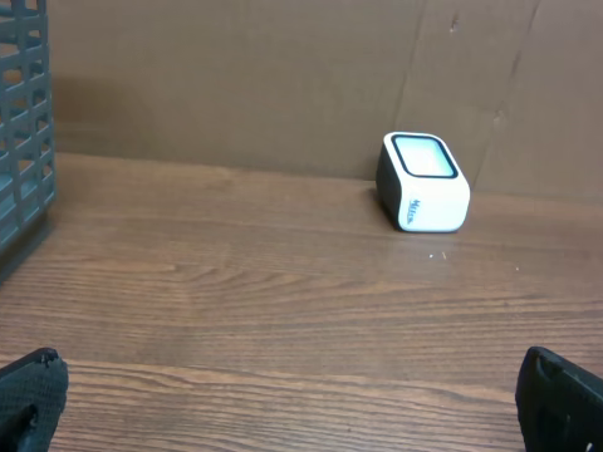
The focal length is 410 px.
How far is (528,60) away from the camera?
554 mm

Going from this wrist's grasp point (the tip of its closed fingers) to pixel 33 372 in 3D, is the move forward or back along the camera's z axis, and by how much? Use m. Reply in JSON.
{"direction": "back", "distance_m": 0.019}

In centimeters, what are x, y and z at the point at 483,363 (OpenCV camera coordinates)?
(14.5, 11.0, 33.0)

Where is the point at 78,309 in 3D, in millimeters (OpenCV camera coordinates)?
(-183, 69, 326)

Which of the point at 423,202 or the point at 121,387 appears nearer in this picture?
the point at 121,387

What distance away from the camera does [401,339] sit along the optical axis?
34.3 cm

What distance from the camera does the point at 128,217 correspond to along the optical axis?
45.6 centimetres

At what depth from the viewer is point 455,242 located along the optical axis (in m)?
0.495

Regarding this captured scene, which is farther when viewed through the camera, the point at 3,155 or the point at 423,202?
the point at 423,202

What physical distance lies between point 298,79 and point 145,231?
0.967 ft

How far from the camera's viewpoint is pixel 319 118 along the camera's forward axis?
592mm

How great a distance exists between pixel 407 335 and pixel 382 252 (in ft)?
0.410

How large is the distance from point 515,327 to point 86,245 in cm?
41.8

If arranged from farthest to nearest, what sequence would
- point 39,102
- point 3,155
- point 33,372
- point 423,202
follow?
point 423,202
point 39,102
point 3,155
point 33,372

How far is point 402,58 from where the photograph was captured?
1.807 ft

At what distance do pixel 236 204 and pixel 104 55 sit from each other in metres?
0.280

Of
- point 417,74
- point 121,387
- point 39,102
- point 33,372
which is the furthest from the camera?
point 417,74

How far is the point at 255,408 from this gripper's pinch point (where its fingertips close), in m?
0.198

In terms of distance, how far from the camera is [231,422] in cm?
25.9

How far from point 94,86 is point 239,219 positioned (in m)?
0.303

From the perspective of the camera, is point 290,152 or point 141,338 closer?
point 141,338

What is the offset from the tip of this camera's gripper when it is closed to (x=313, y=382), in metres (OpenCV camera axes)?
(0.013, 0.079, 0.200)

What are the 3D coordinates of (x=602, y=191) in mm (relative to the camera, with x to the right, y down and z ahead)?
(472, -54, 655)

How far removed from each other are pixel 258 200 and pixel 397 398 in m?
0.311

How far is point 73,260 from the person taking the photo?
379 mm

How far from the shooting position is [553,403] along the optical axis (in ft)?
0.260

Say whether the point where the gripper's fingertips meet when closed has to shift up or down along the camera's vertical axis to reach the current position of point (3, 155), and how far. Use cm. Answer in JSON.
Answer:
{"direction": "up", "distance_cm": 8.8}
